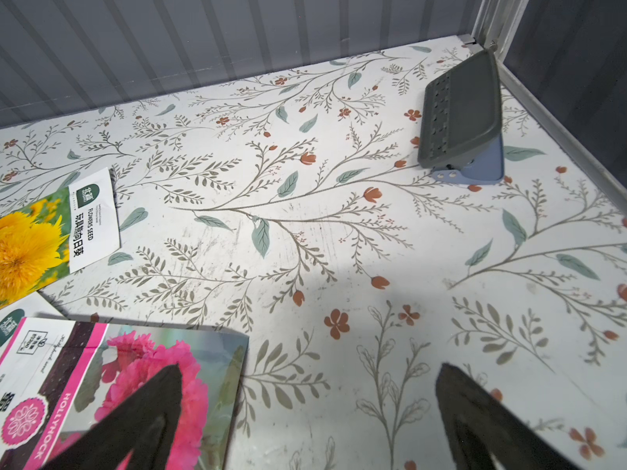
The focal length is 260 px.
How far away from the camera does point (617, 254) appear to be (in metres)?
0.172

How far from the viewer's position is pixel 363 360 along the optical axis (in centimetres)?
15.8

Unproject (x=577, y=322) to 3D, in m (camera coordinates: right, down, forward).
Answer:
(0.154, 0.048, 0.155)

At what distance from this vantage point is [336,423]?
0.144 m

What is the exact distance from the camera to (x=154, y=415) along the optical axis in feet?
0.276

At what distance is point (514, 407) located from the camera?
5.44 inches

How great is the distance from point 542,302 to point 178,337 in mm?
234

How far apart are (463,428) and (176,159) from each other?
304 millimetres

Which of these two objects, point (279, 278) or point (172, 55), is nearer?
point (279, 278)

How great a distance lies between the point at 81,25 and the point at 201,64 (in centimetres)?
14.5

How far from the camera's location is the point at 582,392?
138 millimetres

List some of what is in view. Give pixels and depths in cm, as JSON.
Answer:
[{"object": "hollyhock packet", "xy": [110, 378], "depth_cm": 17.0}, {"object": "yellow-flower packet", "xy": [17, 248], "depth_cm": 23.9}]

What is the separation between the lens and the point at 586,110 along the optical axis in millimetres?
272

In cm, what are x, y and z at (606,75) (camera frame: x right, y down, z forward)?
(28.7, -14.6, 25.6)

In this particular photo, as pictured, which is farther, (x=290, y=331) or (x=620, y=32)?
(x=620, y=32)

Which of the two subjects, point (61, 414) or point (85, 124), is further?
point (85, 124)

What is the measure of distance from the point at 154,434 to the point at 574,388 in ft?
0.643

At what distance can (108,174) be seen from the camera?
0.279 m
